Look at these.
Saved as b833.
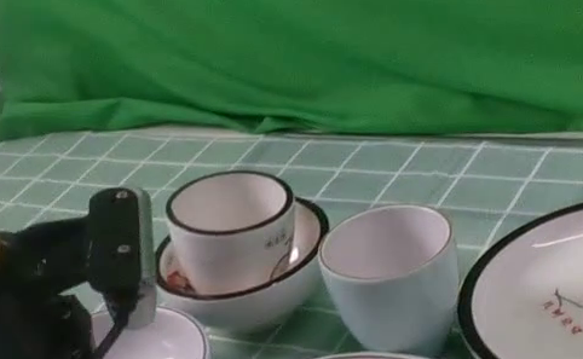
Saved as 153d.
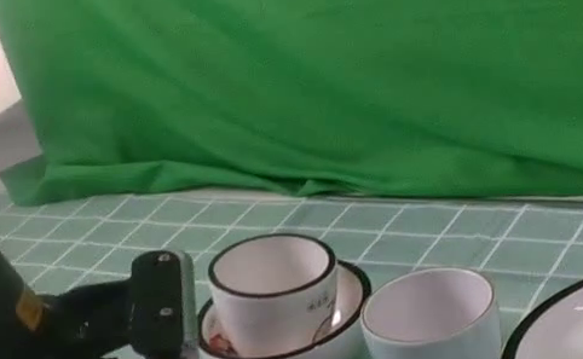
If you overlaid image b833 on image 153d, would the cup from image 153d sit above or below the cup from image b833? below
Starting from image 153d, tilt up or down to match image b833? down
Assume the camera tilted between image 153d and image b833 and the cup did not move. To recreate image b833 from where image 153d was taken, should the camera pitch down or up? down
